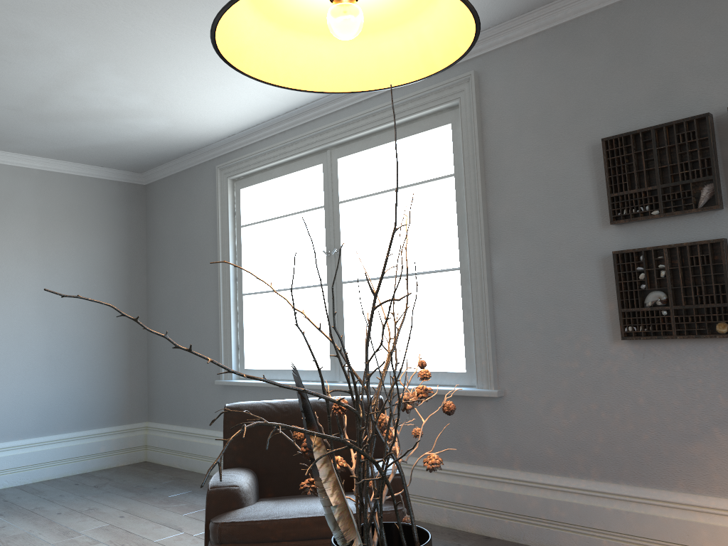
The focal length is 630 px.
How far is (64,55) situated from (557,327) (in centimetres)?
308

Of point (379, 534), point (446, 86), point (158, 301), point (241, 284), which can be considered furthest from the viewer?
point (158, 301)

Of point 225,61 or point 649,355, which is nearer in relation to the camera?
point 225,61

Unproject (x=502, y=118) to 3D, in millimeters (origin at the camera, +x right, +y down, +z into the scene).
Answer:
(760, -828, 3467)

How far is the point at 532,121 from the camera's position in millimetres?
3338

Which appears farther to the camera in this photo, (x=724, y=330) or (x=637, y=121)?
(x=637, y=121)

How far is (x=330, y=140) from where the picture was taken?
4.39 metres

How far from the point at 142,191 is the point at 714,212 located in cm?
509

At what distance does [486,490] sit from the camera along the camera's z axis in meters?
3.39

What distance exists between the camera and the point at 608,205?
3042 millimetres

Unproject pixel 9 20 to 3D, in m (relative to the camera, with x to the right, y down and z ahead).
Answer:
(-1.77, -1.24, 3.15)

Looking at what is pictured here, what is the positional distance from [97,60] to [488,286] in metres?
2.57

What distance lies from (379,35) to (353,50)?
67mm

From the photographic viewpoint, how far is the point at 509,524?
329 cm

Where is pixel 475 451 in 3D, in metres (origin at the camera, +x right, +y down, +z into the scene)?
(0.62, 1.01, 3.49)

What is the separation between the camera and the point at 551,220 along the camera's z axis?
3244mm

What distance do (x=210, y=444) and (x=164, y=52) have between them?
3136 mm

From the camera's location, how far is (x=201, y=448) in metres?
5.28

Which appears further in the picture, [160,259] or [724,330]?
[160,259]

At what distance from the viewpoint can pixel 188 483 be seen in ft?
16.1

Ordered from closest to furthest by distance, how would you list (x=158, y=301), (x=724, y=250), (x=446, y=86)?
(x=724, y=250) < (x=446, y=86) < (x=158, y=301)

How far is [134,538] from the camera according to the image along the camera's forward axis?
3.60 meters

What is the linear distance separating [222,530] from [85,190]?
435 centimetres
